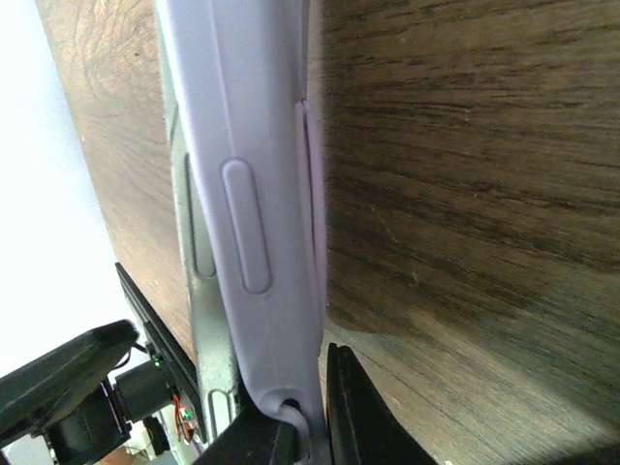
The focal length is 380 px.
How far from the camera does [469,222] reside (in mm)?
83

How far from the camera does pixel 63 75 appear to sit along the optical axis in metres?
0.490

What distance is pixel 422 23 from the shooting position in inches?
3.05

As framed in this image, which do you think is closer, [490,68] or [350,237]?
[490,68]

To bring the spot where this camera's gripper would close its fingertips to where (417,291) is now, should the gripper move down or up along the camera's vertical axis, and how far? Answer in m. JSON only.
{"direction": "up", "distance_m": 0.018}

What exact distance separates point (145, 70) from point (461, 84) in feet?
0.689

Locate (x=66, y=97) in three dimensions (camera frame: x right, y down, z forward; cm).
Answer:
(-34.9, -19.5, 54.0)

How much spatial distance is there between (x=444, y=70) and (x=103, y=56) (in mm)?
313

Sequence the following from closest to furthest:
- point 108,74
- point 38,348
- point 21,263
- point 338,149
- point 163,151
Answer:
point 338,149
point 163,151
point 108,74
point 21,263
point 38,348

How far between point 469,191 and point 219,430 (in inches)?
2.71

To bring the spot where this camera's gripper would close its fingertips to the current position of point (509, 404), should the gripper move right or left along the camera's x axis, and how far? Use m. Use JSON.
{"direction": "right", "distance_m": 0.046}

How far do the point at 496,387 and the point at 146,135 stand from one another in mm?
261

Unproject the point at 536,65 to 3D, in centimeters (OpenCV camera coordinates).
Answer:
(3.9, -2.8, 6.4)

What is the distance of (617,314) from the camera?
0.065 metres

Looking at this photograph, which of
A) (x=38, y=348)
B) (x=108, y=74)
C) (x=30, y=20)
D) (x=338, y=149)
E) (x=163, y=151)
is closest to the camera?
(x=338, y=149)

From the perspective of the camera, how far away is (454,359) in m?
0.099

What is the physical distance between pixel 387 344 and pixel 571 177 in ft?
0.242

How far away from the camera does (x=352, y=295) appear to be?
5.00 inches

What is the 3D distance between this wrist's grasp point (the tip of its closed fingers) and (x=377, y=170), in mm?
54

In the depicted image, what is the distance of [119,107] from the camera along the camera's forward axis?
304 mm

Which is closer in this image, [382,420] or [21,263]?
[382,420]

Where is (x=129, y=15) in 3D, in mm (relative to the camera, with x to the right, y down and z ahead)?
(-105, -127, 220)

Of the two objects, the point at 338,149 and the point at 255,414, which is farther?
the point at 338,149

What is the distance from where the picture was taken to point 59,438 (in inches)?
15.36

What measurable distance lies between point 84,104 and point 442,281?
474 millimetres

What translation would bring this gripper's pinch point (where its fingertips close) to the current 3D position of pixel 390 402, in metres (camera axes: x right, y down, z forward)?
(0.027, 0.024, 0.034)

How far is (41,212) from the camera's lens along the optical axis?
61.4 cm
